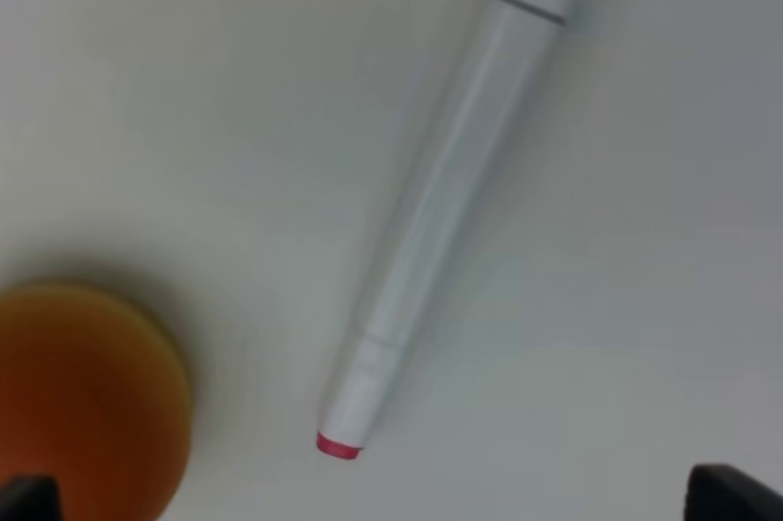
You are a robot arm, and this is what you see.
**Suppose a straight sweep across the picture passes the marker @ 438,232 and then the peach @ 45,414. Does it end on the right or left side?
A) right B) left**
B)

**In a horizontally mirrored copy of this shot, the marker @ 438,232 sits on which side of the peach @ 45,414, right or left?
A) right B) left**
B)

